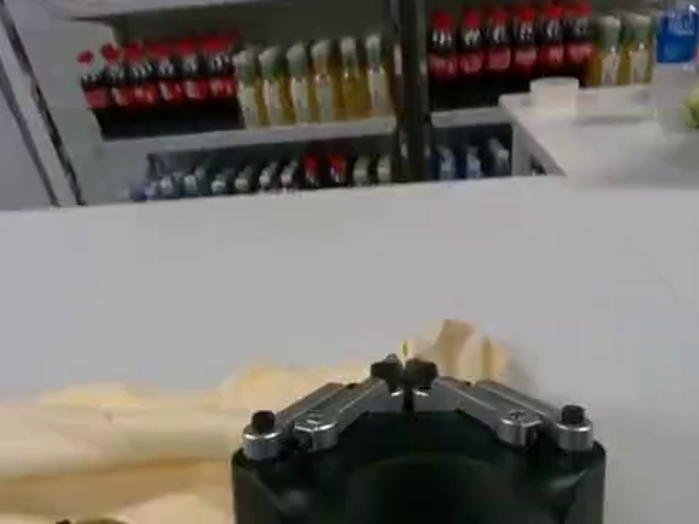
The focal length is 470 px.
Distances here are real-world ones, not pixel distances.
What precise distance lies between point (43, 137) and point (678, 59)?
2271 mm

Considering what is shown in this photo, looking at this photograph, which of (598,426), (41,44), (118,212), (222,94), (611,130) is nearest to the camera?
(598,426)

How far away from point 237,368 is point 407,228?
24.0 cm

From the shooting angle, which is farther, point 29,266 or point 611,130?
point 611,130

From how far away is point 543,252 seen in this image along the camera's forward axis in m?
0.415

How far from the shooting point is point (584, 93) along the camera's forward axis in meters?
1.027

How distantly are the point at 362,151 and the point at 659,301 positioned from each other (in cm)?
124.5

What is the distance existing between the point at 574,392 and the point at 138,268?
1.355 feet

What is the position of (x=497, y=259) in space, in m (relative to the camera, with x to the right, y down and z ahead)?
(0.133, -0.002, 0.412)

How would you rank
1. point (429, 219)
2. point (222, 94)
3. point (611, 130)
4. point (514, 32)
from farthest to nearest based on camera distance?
point (222, 94) > point (514, 32) > point (611, 130) > point (429, 219)

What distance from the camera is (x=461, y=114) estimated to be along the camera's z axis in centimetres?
127.2

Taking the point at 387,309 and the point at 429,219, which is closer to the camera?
the point at 387,309

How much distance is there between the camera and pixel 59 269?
1.665ft

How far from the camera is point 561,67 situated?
1216 mm

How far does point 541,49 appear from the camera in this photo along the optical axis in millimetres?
1199

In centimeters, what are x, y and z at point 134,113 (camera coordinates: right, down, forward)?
(-60.8, -42.3, 140.3)

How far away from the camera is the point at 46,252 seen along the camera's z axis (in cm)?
55.6

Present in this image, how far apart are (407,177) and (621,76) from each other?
24.72 inches

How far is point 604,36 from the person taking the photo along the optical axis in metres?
1.171

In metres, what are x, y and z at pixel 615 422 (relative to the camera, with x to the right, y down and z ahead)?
(0.145, 0.087, 0.241)

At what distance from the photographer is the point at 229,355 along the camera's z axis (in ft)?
1.119

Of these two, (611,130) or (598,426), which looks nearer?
(598,426)

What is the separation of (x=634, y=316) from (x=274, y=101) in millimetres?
1190
